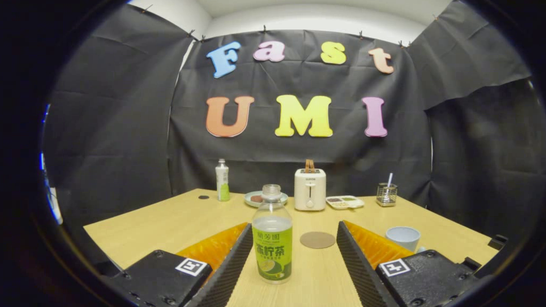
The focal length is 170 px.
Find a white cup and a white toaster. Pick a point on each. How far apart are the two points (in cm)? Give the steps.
White cup: pixel (403, 235), depth ~ 25.8 cm
White toaster: pixel (308, 181), depth ~ 63.8 cm
Gap across the image ~ 18.5 cm
Depth gap = 63.8 - 25.8 = 38.0 cm
Total distance = sqrt(gap across the image**2 + depth gap**2) = sqrt(18.5**2 + 38.0**2) = 42.3 cm
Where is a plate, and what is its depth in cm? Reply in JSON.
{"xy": [254, 192], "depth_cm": 78.3}
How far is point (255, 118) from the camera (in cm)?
97.3
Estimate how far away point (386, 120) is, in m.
0.989
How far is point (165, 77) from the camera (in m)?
0.736
